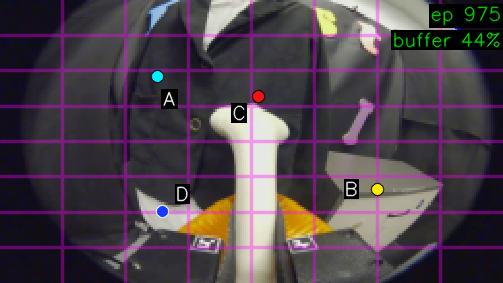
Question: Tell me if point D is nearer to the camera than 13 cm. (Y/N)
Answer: N.

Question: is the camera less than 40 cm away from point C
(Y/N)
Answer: Y.

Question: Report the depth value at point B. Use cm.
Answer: ~24.8 cm.

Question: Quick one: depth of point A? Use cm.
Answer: ~25.7 cm.

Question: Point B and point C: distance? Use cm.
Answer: ~34.0 cm.

